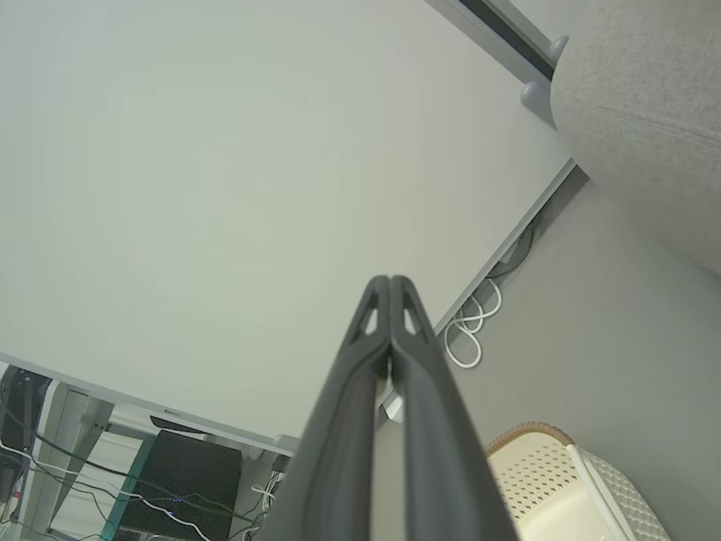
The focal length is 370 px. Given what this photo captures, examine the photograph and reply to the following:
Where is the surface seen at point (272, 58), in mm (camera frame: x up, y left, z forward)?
(318, 133, 557)

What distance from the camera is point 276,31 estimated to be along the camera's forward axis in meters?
0.540

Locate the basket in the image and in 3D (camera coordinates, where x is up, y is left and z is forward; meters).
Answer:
(569,489), at (-0.296, -0.280, 0.464)

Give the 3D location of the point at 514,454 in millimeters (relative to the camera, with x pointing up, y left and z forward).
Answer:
(-235, -195, 449)

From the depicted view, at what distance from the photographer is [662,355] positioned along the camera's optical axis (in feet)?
1.478

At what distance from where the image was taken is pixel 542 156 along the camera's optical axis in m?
0.655

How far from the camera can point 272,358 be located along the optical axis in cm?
83.3

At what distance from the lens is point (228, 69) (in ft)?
1.841

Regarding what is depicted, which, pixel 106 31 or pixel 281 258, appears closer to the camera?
pixel 106 31

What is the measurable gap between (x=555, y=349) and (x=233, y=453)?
2.017m

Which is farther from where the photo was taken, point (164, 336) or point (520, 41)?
point (164, 336)

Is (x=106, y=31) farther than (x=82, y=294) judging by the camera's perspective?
No

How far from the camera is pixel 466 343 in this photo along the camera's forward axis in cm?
82.9

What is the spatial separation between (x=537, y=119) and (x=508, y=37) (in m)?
0.143

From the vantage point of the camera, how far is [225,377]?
0.848m

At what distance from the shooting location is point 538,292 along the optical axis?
2.296 feet

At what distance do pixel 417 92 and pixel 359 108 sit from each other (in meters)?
0.098

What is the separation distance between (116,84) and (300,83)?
269 millimetres
